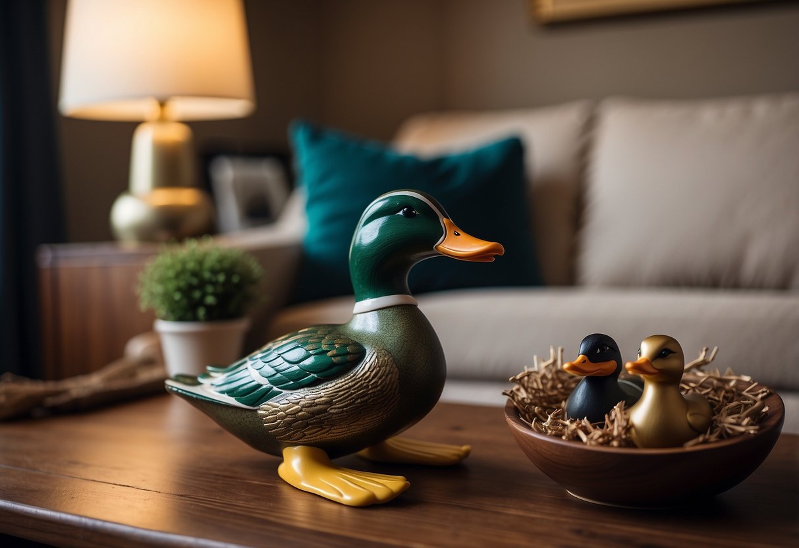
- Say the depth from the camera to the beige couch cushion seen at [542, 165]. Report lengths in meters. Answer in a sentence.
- From the lens, the beige couch cushion seen at [542, 165] is about 2.40 m away.
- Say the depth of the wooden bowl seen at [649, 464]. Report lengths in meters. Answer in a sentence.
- From the lens, the wooden bowl seen at [649, 464] is about 0.93 m away.
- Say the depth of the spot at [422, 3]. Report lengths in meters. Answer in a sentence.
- From the lens, the spot at [422, 3] is about 3.45 m away.
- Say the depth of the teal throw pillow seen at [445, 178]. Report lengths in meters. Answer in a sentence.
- From the lens, the teal throw pillow seen at [445, 178] is about 2.22 m away.
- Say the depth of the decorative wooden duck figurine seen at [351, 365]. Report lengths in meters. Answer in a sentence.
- From the lens, the decorative wooden duck figurine seen at [351, 365] is about 1.04 m away.
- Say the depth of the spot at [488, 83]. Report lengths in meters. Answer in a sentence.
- From the lens, the spot at [488, 83] is about 3.33 m away.
